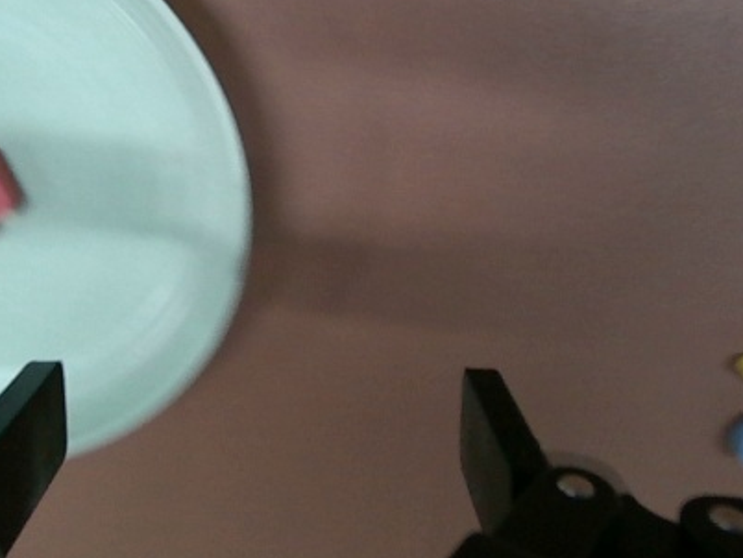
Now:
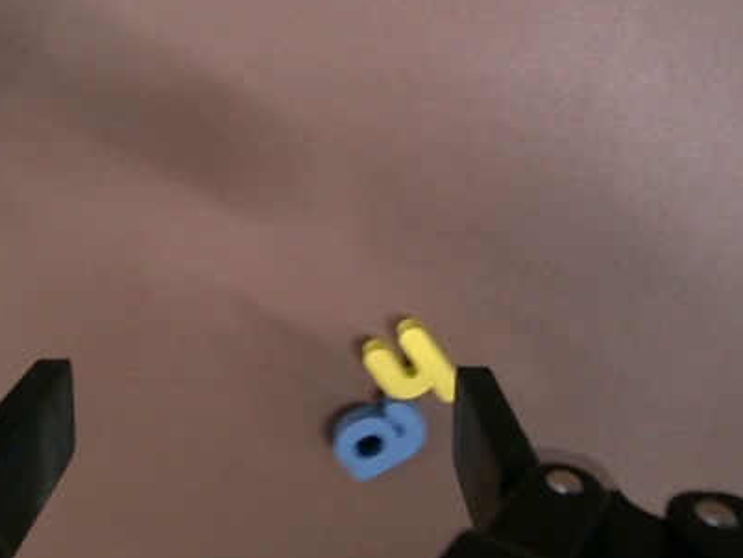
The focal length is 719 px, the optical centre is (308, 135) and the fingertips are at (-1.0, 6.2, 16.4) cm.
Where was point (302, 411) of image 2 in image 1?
[696, 434]
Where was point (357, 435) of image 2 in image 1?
out of view
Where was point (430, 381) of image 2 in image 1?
out of view
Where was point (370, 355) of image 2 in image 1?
out of view
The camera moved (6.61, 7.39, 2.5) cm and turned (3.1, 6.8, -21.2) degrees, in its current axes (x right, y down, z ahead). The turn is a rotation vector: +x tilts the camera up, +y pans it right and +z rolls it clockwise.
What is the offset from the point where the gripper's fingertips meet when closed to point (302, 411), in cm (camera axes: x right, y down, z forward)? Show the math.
In image 1: (696, 434)
Lens distortion: small
Without the rotation = (696, 434) rotated by (-3.1, -6.8, 21.2) degrees = (467, 569)
Disparity in x = 467 − 302 = 165 px
Pixels from centre = 467 − 308 = 159 px
Depth = (focal length × move right − pixels from centre × move ahead) ÷ disparity = (719 × 6.61 − 159 × 2.5) ÷ 165 = (4752.59 − 397.5) ÷ 165 = 4355.09 ÷ 165 = 26.4 cm
Right of the camera = (x − centre x) × depth ÷ focal length = (302 − 308) × 26.4 ÷ 719 = -0.2 cm
Down from the camera = (y − centre y) × depth ÷ focal length = (411 − 135) × 26.4 ÷ 719 = 10.1 cm
Offset = (right, down, depth) − fingertips = (-0.2, 10.1, 26.4) − (-1.0, 6.2, 16.4) = (0.8, 3.9, 10.0) cm
If I closed now, would that point be between the fingertips? no
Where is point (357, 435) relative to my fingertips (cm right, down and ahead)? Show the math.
In image 1: out of view, so can't triangulate
Depth ≈ 25.4 cm
Right of the camera = (x − centre x) × depth ÷ focal length = (357 − 308) × 25.4 ÷ 719 = 1.7 cm
Down from the camera = (y − centre y) × depth ÷ focal length = (435 − 135) × 25.4 ÷ 719 = 10.6 cm
Offset = (right, down, depth) − fingertips = (1.7, 10.6, 25.4) − (-1.0, 6.2, 16.4) = (2.7, 4.4, 9.0) cm
If I closed now, would that point be between the fingertips? no
